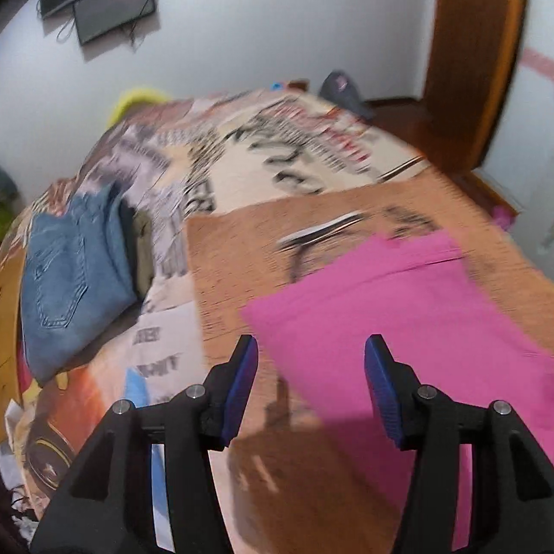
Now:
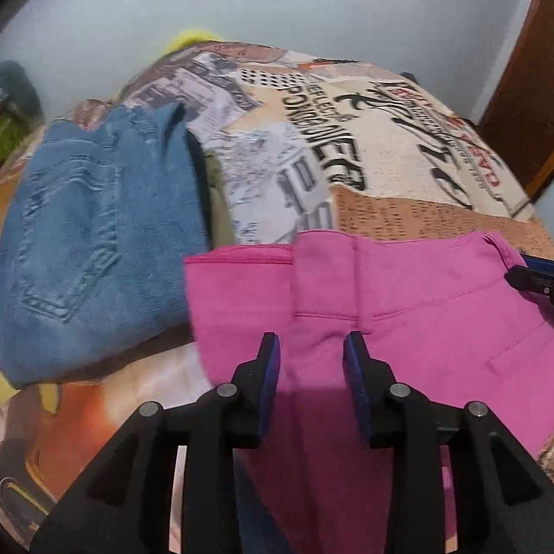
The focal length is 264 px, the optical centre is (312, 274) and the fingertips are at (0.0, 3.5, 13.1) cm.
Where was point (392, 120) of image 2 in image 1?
[251, 146]
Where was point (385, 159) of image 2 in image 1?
[232, 183]
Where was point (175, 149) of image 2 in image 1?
[112, 218]
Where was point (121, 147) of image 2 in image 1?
[81, 224]
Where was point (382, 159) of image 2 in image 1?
[230, 184]
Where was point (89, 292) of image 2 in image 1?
[75, 309]
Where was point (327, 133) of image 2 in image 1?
[197, 178]
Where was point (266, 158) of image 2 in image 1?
[168, 207]
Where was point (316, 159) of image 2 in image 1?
[184, 202]
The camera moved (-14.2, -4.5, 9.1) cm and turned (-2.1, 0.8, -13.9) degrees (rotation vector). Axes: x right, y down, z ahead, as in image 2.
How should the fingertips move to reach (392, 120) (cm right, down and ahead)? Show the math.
Match in image 1: (251, 146)
Lens distortion: too large to triangulate
Depth ≈ 25.9 cm
Right of the camera ≈ 9.4 cm
Down from the camera ≈ -17.9 cm
From the fingertips = (right, down, depth) - fingertips = (9.4, -17.9, 25.9) - (0.0, 3.5, 13.1) = (9.4, -21.4, 12.8) cm
Between the fingers? no
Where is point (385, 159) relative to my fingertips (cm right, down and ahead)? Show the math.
Match in image 1: (232, 183)
Lens distortion: too large to triangulate
Depth ≈ 21.8 cm
Right of the camera ≈ 6.6 cm
Down from the camera ≈ -10.5 cm
From the fingertips = (right, down, depth) - fingertips = (6.6, -10.5, 21.8) - (0.0, 3.5, 13.1) = (6.6, -14.0, 8.7) cm
Between the fingers? no
